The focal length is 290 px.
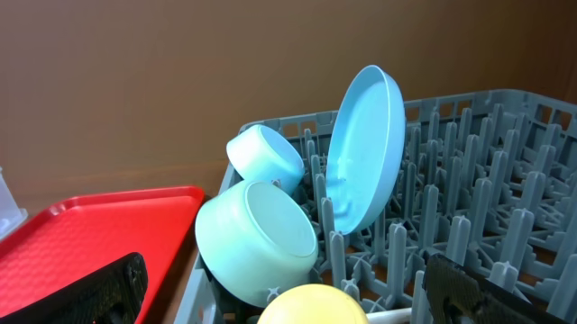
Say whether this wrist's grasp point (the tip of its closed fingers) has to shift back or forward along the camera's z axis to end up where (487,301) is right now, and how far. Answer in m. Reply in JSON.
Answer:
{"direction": "back", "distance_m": 0.028}

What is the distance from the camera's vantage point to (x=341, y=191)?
394 mm

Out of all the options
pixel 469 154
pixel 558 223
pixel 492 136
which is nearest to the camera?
pixel 558 223

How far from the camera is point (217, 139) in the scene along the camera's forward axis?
2.054 feet

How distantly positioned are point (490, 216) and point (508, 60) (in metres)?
0.367

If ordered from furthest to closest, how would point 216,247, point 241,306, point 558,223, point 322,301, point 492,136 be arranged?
point 492,136
point 558,223
point 241,306
point 216,247
point 322,301

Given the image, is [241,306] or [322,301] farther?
[241,306]

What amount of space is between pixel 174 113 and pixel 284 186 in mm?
345

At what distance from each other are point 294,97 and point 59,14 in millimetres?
456

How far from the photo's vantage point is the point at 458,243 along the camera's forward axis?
0.821ft

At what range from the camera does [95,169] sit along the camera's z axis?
0.666m

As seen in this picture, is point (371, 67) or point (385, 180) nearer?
point (385, 180)

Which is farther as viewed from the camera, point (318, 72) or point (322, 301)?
point (318, 72)

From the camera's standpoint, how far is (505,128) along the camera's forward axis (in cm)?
51.3

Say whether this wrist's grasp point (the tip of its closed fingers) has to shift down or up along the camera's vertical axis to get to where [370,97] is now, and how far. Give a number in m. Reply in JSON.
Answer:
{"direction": "up", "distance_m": 0.111}

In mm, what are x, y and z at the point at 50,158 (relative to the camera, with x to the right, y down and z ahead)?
(-532, -5, 656)

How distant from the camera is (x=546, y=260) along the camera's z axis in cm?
29.9

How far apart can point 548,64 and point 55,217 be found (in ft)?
3.111

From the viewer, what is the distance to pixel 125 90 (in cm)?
58.5

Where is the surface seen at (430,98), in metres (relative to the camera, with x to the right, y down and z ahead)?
(0.260, -0.112, 0.522)

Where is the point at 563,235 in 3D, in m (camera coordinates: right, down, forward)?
(0.283, 0.076, 0.295)

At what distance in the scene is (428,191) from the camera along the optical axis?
29.2cm

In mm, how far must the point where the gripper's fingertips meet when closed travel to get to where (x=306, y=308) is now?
70

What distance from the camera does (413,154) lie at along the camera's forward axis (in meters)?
0.470

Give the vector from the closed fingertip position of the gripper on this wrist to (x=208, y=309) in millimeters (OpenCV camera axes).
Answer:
(-60, 82, 134)

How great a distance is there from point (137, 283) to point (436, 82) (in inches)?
24.20

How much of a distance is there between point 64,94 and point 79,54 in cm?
9.7
